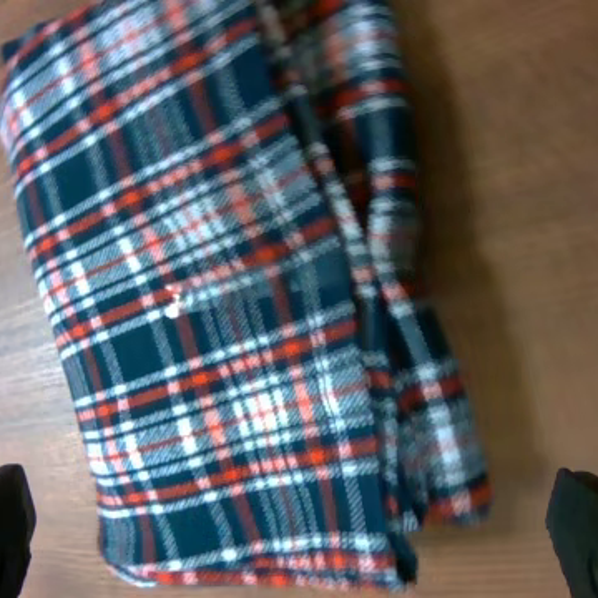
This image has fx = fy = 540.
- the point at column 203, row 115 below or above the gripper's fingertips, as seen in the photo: Above.
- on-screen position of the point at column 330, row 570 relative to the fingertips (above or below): Below.
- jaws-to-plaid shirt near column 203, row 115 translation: Left: 0.037 meters, then up: 0.050 meters, then forward: 0.131 meters.
